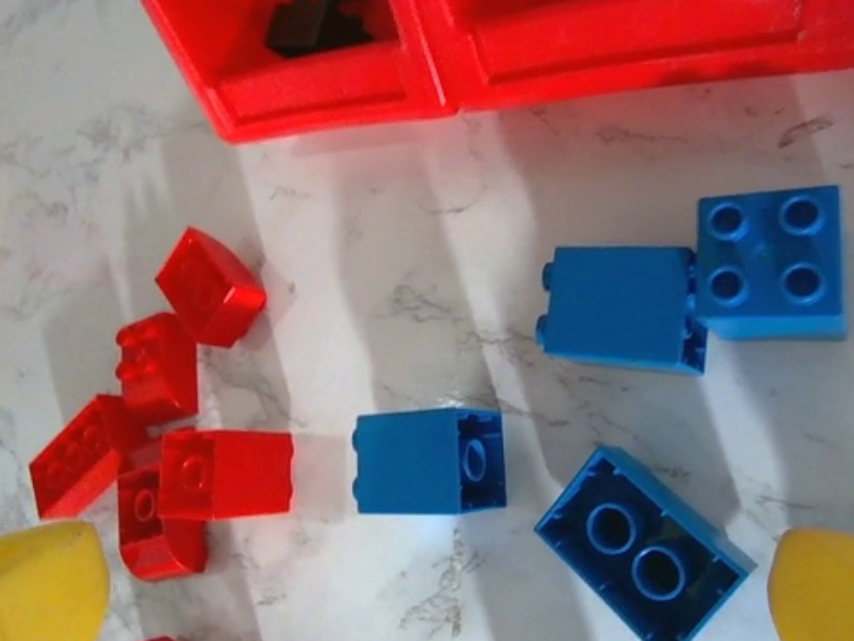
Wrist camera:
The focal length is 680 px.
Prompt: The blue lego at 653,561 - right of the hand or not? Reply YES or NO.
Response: YES

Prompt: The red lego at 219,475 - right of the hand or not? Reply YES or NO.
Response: NO

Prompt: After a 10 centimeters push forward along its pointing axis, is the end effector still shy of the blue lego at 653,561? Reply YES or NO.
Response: NO

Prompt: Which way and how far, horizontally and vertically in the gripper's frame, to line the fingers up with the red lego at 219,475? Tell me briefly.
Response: Move 79 millimeters left and 86 millimeters down.

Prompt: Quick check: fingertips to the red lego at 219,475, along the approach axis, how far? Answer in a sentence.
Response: In the pointing direction, the distance still to close between the jaws and the red lego at 219,475 is 123 millimeters.

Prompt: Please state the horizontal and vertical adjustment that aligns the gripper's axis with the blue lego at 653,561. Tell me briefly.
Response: Move 57 millimeters right and 66 millimeters down.

